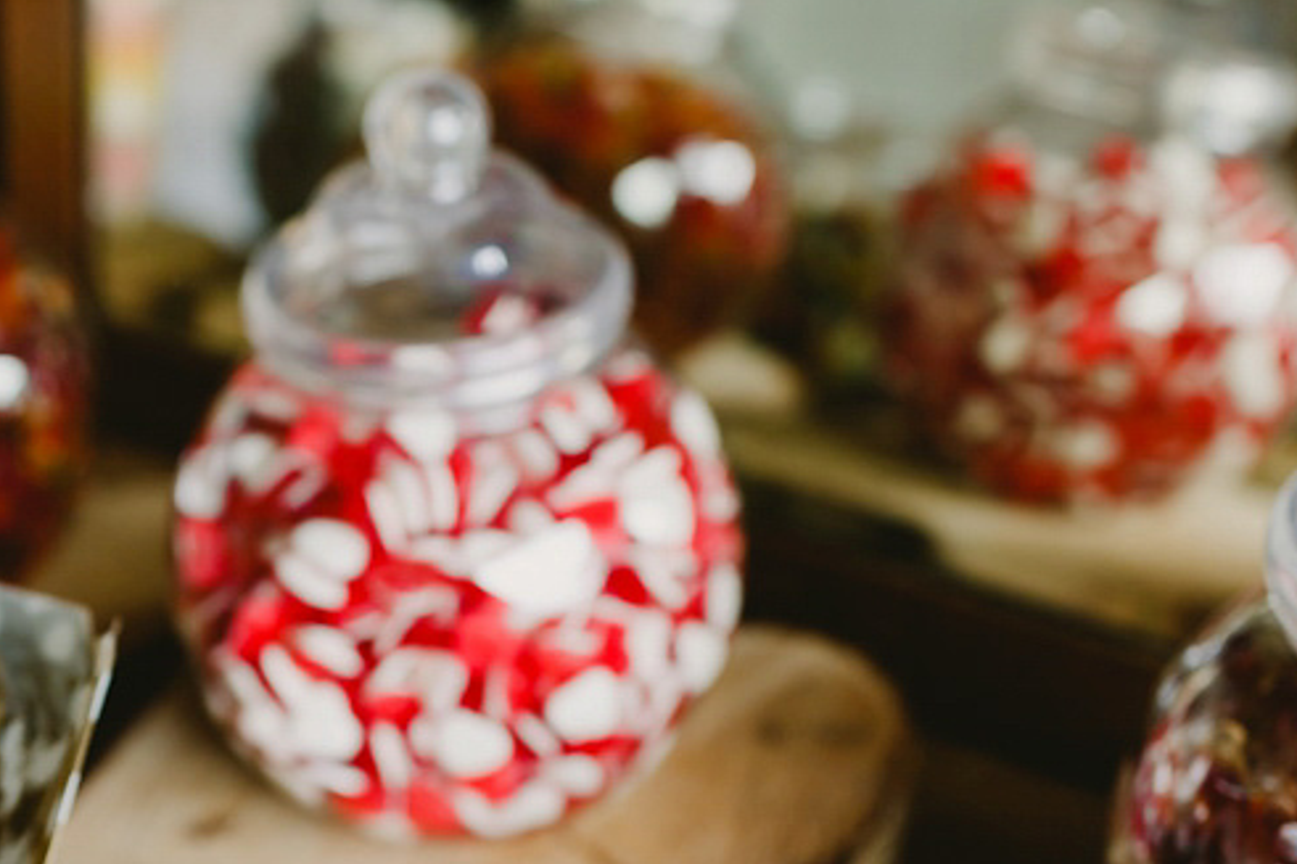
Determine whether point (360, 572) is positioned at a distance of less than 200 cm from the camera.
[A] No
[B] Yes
B

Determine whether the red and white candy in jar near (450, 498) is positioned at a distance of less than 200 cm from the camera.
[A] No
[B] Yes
B

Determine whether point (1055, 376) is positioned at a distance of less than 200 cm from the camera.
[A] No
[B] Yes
B

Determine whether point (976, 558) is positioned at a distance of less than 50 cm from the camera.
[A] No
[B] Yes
A

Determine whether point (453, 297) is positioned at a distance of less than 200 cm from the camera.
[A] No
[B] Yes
B

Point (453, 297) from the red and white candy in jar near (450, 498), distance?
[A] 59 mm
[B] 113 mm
A

